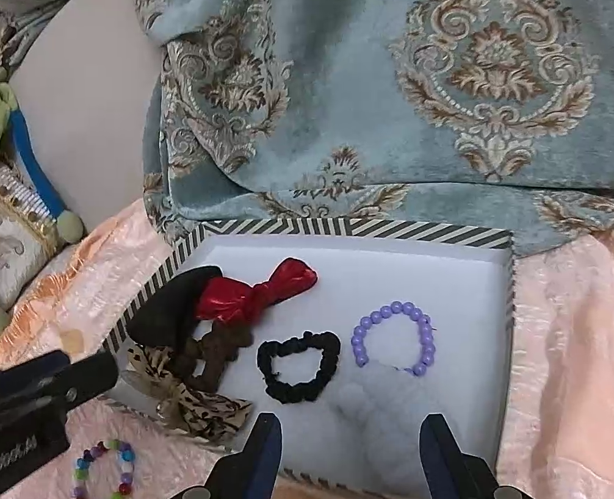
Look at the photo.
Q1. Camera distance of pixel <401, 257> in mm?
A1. 334 millimetres.

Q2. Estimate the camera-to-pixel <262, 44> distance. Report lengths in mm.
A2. 429 millimetres.

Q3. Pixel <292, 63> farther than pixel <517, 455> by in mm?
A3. 216 millimetres.

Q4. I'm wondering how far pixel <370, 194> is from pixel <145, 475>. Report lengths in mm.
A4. 336 millimetres.

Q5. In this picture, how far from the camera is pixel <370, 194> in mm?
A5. 394 millimetres.

